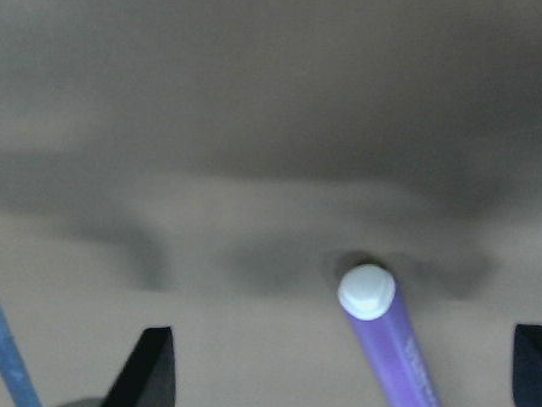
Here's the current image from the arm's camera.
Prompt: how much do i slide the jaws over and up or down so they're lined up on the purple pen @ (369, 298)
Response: Right by 5 mm, up by 17 mm

